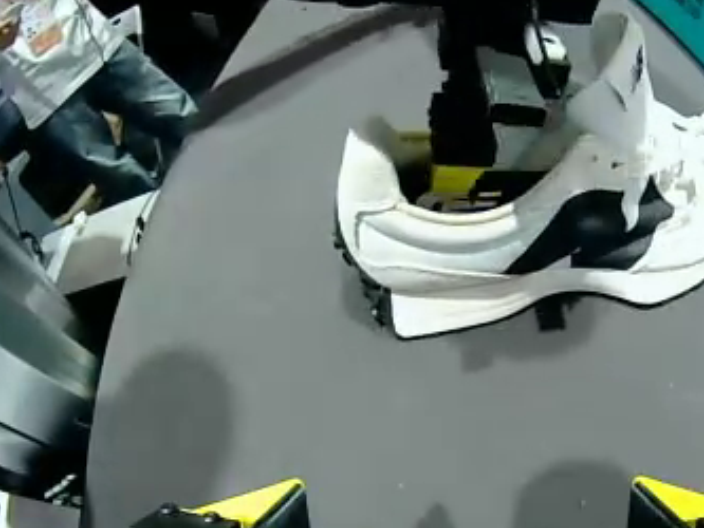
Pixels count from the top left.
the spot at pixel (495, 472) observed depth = 20.8cm
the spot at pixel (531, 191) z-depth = 19.2cm
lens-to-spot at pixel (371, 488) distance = 22.3cm
